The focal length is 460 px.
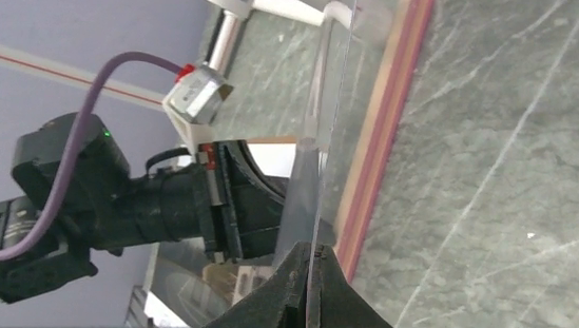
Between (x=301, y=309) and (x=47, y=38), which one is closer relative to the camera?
(x=301, y=309)

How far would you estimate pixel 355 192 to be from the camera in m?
0.383

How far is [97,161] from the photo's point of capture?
1.129ft

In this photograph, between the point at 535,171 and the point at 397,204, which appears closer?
the point at 535,171

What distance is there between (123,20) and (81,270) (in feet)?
1.916

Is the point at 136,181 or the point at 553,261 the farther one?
the point at 136,181

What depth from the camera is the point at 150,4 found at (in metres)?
0.868

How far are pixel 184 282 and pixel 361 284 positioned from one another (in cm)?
39.1

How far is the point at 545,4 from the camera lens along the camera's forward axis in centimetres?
29.3

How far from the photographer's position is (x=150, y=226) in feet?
1.255

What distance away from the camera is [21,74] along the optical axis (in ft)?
2.541

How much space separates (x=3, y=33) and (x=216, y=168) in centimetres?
58.1

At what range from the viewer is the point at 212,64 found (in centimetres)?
72.2

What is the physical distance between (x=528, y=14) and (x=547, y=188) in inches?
4.84

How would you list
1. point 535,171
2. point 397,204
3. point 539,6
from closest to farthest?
point 535,171 → point 539,6 → point 397,204

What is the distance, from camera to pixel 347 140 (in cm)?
43.1

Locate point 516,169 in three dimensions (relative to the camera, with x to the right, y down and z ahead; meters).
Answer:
(0.145, 0.003, 0.282)

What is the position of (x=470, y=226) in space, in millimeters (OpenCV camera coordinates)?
(124, 42, 300)

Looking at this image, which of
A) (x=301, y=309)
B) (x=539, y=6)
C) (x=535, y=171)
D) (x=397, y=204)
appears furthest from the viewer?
(x=397, y=204)

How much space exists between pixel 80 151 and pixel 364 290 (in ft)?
0.780

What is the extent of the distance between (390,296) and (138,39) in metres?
0.701

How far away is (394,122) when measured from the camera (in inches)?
15.09

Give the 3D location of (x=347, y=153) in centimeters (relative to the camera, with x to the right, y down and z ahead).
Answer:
(5.5, -0.9, 42.6)
